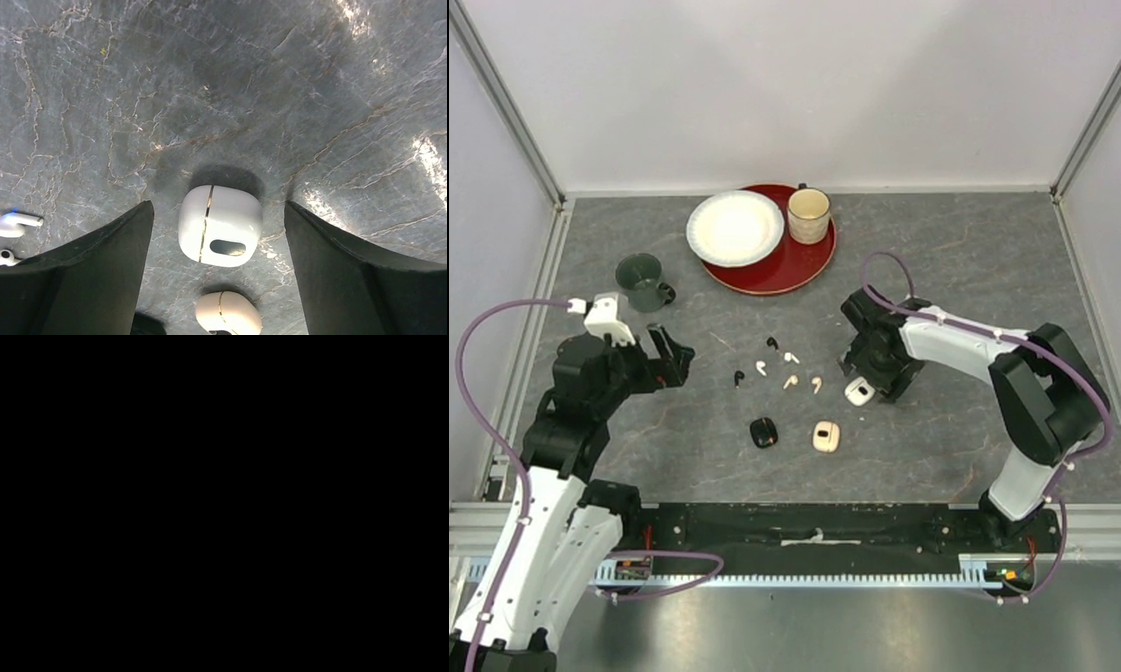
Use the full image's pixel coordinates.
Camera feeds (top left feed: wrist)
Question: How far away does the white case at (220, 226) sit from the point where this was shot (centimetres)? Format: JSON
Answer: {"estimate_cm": 13.5}

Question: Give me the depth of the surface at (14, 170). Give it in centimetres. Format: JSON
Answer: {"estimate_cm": 16.3}

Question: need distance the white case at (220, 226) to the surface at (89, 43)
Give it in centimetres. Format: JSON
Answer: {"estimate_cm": 9.9}

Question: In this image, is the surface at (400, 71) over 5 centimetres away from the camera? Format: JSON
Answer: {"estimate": true}

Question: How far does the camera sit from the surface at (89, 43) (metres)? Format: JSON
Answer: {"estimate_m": 0.111}

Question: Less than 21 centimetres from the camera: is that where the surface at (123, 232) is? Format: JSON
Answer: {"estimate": true}

